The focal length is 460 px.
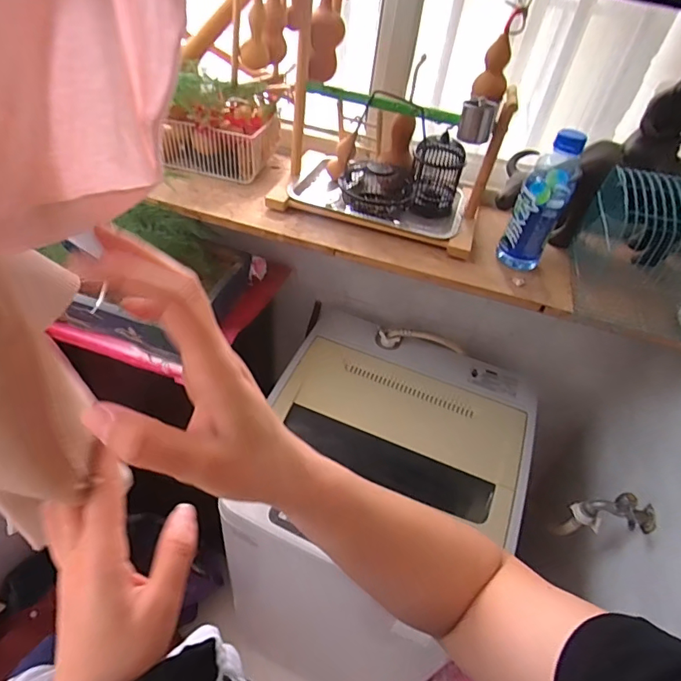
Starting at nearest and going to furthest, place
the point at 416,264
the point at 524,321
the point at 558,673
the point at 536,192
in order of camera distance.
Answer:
the point at 558,673 < the point at 536,192 < the point at 416,264 < the point at 524,321

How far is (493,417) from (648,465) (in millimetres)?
253

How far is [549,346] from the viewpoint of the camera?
982 mm

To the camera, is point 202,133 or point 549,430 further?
point 549,430

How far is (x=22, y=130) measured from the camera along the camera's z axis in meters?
0.255

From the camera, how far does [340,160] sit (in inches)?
32.44

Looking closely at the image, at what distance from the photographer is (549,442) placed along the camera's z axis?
1126 mm

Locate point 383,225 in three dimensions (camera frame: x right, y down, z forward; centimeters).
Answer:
(7.1, -19.1, 76.1)

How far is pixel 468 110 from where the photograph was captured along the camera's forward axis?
0.653 m

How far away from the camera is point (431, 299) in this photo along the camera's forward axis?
1.022 metres

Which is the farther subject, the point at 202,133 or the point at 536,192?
the point at 202,133

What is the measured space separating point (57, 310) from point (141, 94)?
167 millimetres

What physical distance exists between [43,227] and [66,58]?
0.336 feet

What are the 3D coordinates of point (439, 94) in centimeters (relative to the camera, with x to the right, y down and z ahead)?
(19.5, -48.2, 89.8)

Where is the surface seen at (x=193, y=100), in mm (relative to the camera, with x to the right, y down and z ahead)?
(-254, -415, 794)

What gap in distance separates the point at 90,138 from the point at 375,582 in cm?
34.6

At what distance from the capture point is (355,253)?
736 millimetres

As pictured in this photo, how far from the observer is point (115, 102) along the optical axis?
0.872 feet

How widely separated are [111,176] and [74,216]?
0.123 ft

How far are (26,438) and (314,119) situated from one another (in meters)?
0.978

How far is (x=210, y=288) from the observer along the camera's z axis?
2.684 ft

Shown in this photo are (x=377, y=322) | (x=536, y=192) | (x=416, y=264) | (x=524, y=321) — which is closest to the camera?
(x=536, y=192)

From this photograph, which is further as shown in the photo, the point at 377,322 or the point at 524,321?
the point at 377,322
